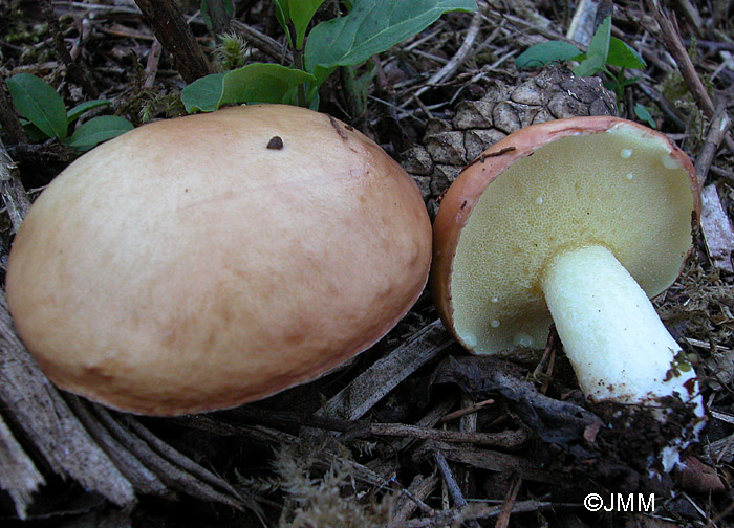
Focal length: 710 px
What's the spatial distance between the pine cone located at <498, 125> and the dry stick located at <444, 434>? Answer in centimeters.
8.9 cm
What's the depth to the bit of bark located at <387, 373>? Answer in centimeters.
17.6 cm
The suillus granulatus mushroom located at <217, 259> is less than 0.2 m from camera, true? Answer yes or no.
Yes
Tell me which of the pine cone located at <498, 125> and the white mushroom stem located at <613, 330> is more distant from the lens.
The pine cone
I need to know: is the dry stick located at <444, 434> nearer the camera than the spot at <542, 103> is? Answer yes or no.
Yes
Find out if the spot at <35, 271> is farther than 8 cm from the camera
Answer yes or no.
Yes
